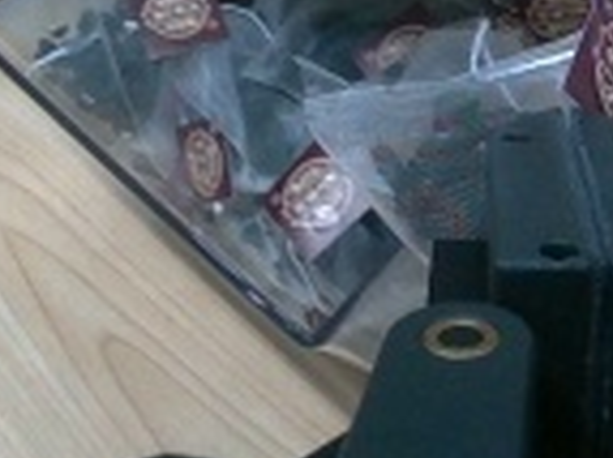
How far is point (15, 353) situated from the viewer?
0.26 meters

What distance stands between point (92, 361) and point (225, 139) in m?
0.07

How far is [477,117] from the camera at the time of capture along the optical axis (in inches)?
5.53

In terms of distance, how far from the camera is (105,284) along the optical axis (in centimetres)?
27.5

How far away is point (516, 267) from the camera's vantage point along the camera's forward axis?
0.08 meters

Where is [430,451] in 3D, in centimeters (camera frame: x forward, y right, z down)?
(6.1, 0.8, 1.4)

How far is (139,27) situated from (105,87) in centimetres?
1.7

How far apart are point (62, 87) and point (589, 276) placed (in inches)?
6.94

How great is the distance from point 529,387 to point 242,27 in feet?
0.59

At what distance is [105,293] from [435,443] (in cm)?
22.0

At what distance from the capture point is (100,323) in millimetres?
266

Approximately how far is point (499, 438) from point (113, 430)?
0.643ft

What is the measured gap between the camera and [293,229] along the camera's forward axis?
0.19 m

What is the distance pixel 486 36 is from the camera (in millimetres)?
190

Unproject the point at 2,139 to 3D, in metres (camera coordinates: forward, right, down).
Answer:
(0.315, -0.094, -0.029)

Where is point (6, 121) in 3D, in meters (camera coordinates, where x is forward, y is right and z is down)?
(0.321, -0.095, -0.036)

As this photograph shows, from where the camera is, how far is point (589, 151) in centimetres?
10.4

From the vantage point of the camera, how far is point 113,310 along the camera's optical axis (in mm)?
269
